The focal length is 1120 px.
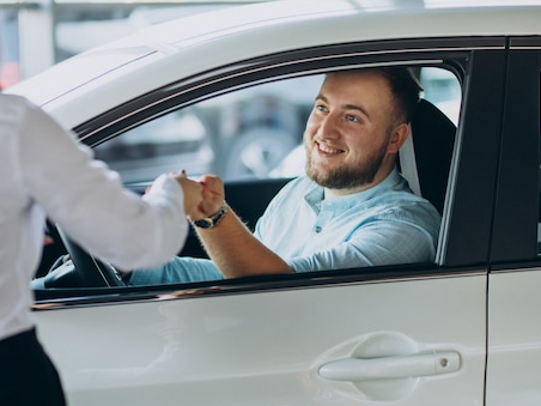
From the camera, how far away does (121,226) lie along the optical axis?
5.75ft

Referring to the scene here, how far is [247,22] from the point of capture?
266 cm

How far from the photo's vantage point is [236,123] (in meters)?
10.6

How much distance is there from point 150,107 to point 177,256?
3.04ft

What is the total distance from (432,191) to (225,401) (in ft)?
2.83

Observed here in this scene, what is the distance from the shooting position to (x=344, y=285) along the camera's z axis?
241 cm

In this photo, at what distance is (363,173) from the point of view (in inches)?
121

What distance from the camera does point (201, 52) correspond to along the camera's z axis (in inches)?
96.6

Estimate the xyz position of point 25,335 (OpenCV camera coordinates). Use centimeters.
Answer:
(-39, 21, 181)

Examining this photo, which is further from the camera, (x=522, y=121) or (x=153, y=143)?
(x=153, y=143)

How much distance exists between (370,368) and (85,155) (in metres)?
0.89

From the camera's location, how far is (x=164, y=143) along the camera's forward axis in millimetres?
10426

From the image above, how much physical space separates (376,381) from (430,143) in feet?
2.75

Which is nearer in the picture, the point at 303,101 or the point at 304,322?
the point at 304,322

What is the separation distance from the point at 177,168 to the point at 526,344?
25.8 feet

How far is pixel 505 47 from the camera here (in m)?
2.52

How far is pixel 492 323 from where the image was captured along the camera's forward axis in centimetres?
242

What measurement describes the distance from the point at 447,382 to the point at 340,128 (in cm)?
91

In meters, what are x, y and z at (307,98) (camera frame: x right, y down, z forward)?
(0.34, -0.97, 10.43)

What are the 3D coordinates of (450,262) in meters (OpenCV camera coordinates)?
(0.39, 0.13, 2.45)

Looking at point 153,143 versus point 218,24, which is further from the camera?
point 153,143
